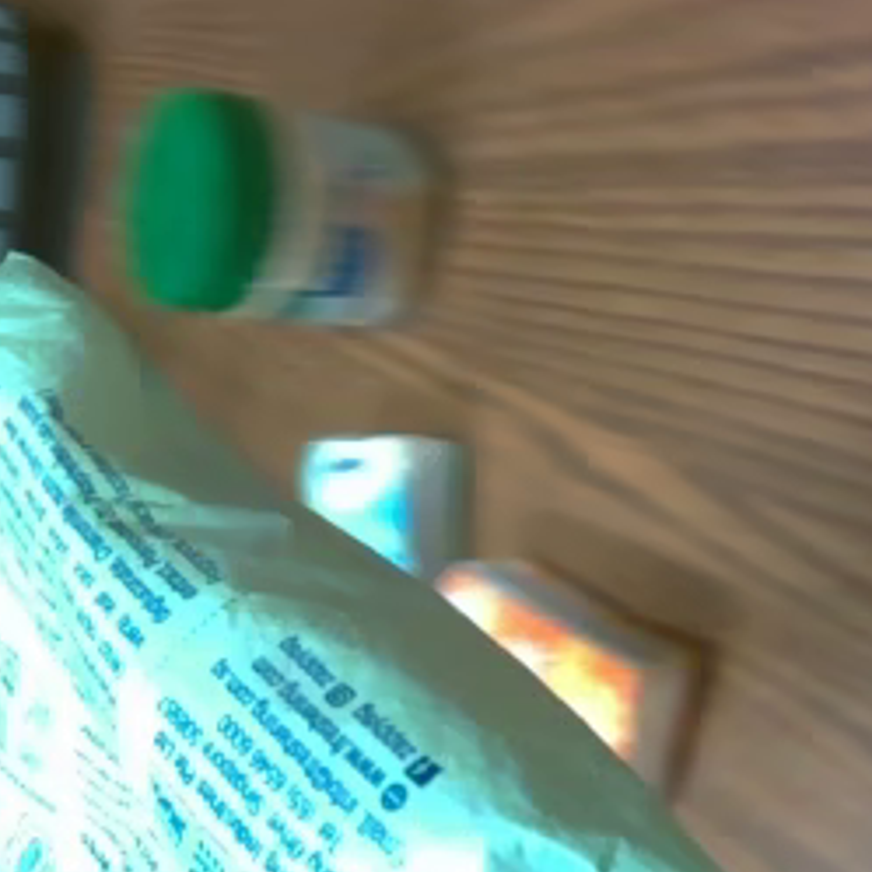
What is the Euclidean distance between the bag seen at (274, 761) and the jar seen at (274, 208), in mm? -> 276 millimetres
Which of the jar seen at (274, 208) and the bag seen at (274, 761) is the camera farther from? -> the jar
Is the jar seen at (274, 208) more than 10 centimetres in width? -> no
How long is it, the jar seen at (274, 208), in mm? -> 95 millimetres
